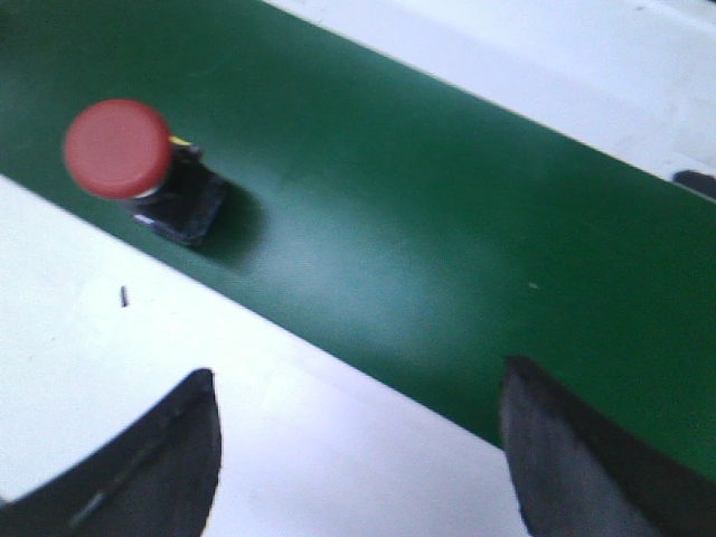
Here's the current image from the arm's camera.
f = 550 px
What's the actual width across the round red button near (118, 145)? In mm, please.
Around 35 mm across.

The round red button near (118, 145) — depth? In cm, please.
Estimated at 18.2 cm.

